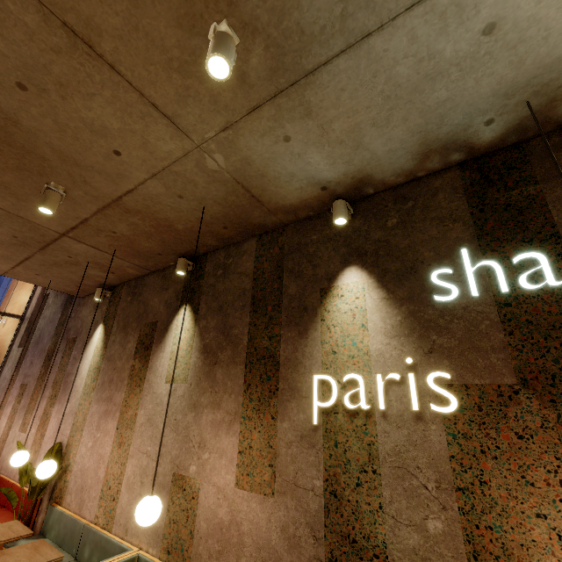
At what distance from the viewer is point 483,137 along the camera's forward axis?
245cm

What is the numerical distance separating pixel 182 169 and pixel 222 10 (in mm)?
1458

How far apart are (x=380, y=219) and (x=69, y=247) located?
188 inches

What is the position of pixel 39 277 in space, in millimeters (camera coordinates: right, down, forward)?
(-5009, -64, 5840)

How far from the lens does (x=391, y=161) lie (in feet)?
8.94

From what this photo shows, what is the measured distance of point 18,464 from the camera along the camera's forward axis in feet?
12.4

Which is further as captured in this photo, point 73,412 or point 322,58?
point 73,412

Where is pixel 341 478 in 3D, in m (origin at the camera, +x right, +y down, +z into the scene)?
(0.50, 1.65, 2.35)

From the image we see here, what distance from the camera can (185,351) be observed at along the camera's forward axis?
4.04 meters

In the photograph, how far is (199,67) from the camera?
2.02 metres

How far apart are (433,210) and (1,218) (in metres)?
5.47

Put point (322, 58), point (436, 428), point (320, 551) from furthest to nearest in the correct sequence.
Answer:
point (320, 551) → point (436, 428) → point (322, 58)

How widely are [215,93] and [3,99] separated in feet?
5.82

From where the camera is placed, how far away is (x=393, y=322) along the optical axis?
256 centimetres

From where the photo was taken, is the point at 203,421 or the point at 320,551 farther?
the point at 203,421

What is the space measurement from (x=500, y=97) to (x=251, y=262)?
2964 mm

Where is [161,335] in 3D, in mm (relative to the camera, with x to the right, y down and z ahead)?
(-1926, 868, 4516)

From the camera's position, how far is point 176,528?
3.09m

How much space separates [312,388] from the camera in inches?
109

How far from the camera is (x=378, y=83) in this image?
2078mm

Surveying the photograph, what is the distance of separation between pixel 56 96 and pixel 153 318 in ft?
11.0

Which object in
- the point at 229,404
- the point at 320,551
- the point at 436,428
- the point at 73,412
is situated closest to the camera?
the point at 436,428
